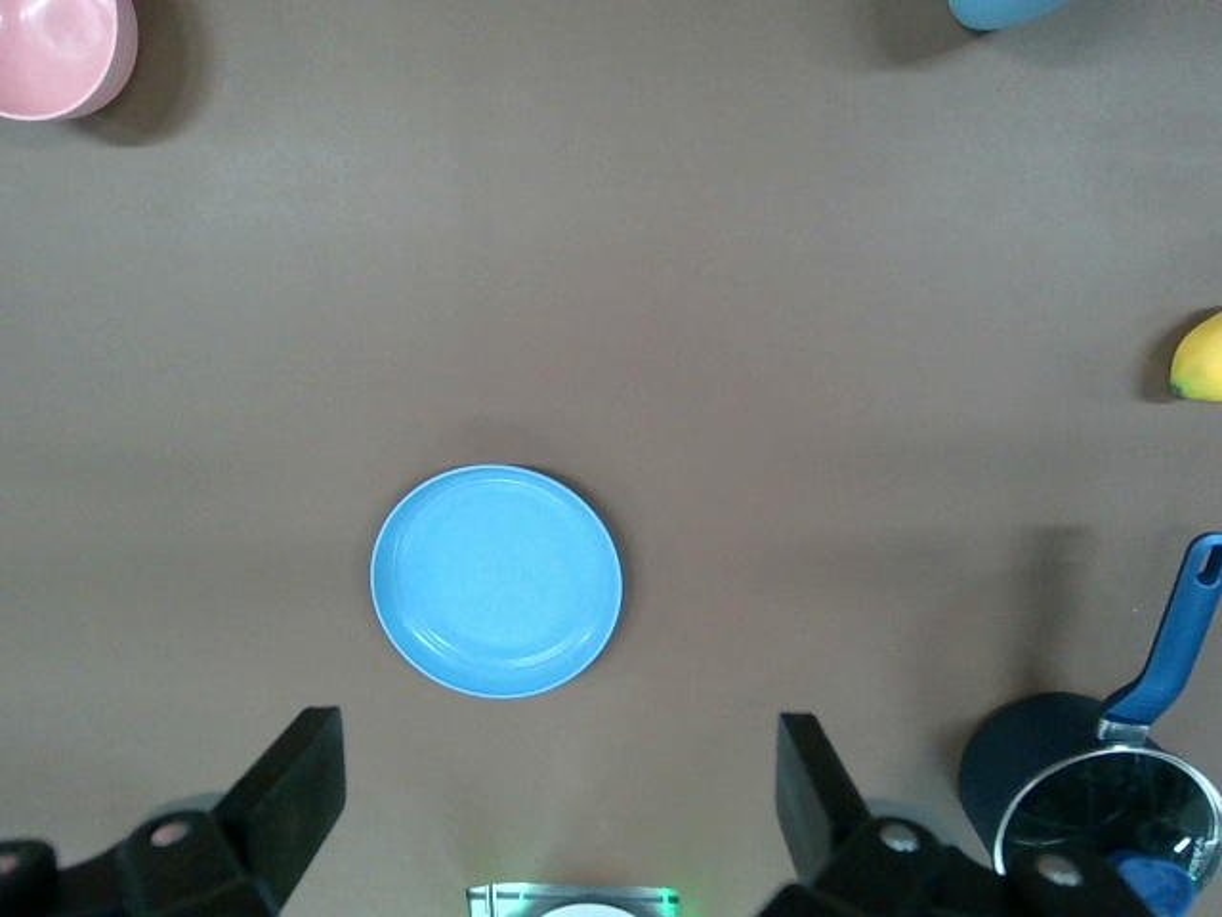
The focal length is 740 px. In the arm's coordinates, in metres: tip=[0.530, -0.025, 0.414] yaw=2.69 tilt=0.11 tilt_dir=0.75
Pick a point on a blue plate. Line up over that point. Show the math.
Blue plate: pixel (499, 579)
Spot straight below the gripper: (617, 419)
Offset right in the image ≈ -0.098 m
Offset up in the image ≈ -0.130 m
Image right, in the arm's axes = (cos(yaw), sin(yaw)) = (cos(2.69), sin(2.69)) = (-0.900, 0.436)
Image up, in the arm's axes = (-sin(yaw), cos(yaw)) = (-0.436, -0.900)
Move = offset right × image right + offset up × image up = -0.098 × (-0.900, 0.436) + (-0.130) × (-0.436, -0.900) = (0.145, 0.074) m
New position = tip + move = (0.530, -0.025) + (0.145, 0.074) = (0.675, 0.049) m
Distance to move = √(0.145² + 0.074²) = 0.163 m
Lined up before moving (within 0.02 m)? 0.163 ≥ 0.02, so no
